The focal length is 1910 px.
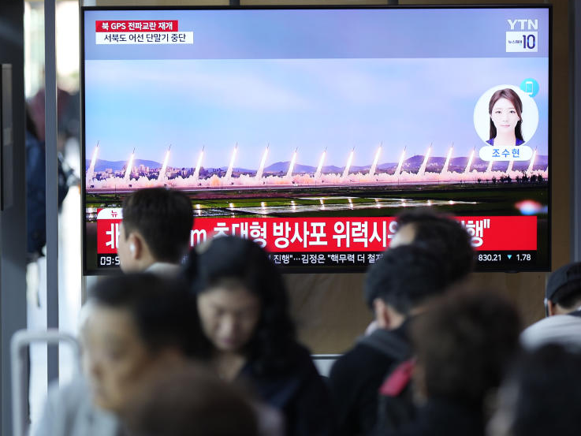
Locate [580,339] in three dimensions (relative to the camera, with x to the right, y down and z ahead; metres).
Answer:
(0.90, 0.38, 5.92)

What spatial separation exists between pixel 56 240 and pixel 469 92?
2.13m

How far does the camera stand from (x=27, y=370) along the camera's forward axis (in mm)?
10230

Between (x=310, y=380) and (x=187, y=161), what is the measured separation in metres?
5.21

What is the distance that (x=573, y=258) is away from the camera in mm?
9452

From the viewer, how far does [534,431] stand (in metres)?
2.39

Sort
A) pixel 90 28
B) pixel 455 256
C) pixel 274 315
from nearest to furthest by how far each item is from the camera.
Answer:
pixel 274 315 < pixel 455 256 < pixel 90 28

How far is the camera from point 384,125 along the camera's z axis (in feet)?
30.7

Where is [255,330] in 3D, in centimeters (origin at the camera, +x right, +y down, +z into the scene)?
(-8, 25, 421)

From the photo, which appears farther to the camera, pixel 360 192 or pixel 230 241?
pixel 360 192

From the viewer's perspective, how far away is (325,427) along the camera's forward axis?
4134 millimetres

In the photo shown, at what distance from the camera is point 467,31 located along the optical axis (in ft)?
30.5

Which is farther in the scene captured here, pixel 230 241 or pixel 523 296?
pixel 523 296

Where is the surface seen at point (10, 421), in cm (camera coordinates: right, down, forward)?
(-141, 103, 967)

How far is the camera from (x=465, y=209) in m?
9.41

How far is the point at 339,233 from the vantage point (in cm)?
937

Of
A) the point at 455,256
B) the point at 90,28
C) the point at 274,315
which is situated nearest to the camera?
the point at 274,315

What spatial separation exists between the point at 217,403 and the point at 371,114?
7191mm

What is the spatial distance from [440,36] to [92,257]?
79.1 inches

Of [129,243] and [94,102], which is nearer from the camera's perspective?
[129,243]

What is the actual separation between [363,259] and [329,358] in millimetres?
714

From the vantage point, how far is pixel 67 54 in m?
10.1

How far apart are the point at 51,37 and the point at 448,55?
6.29ft
